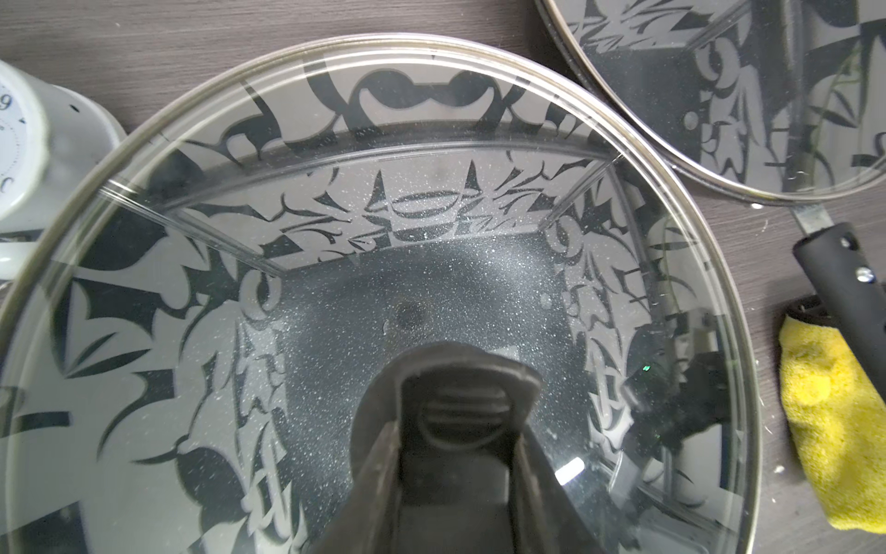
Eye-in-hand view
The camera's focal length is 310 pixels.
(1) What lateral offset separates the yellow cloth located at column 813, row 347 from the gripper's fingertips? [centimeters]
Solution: It comes to 27.9 cm right.
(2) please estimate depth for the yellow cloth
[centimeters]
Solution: 23.8 cm from the camera.
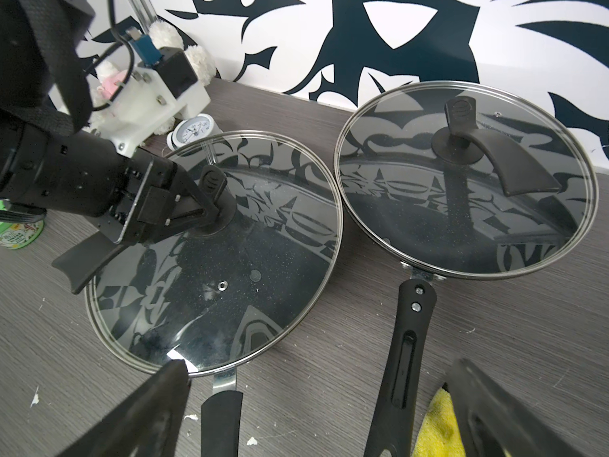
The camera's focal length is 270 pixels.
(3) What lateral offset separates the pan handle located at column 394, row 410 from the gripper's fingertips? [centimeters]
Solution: It comes to 4.5 cm right.
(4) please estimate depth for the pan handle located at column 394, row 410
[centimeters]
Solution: 19.7 cm from the camera.
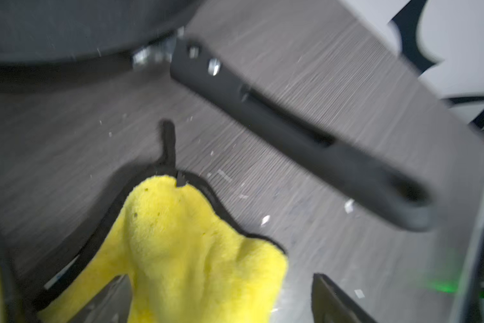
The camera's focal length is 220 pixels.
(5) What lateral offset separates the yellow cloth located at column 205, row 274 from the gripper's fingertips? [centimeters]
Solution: It comes to 0.8 cm left.
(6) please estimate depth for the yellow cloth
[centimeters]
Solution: 15.1 cm from the camera.
